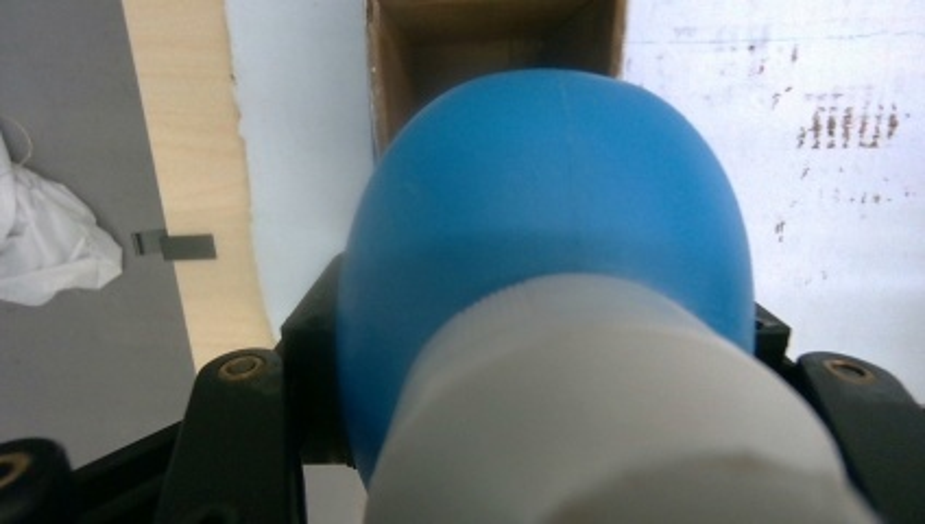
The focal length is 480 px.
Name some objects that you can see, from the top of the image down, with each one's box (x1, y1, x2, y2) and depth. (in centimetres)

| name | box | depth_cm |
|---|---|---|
| brown cardboard box | [367, 0, 626, 153] | 32.2 |
| white plastic bag | [0, 135, 122, 306] | 104.8 |

